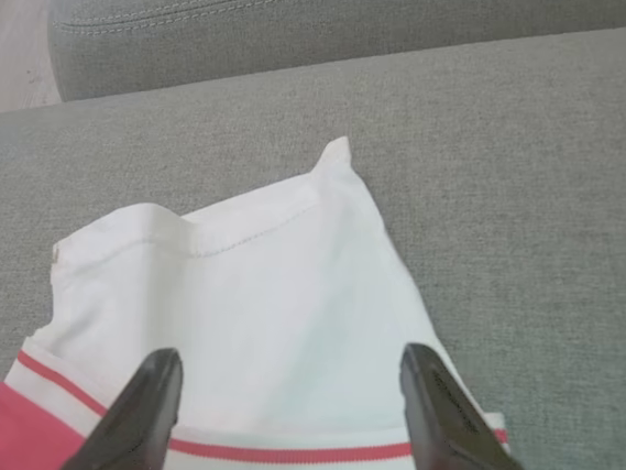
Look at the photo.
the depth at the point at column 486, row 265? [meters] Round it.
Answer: 0.18 m or so.
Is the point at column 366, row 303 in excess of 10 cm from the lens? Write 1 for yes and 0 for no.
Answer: 1
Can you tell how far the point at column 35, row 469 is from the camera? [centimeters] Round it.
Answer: About 16 cm from the camera.
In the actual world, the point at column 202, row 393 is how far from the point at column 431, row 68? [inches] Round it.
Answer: Close to 7 in.
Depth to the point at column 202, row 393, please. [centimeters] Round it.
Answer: The depth is 16 cm.
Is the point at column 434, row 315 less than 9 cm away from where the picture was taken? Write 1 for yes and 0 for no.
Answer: 0
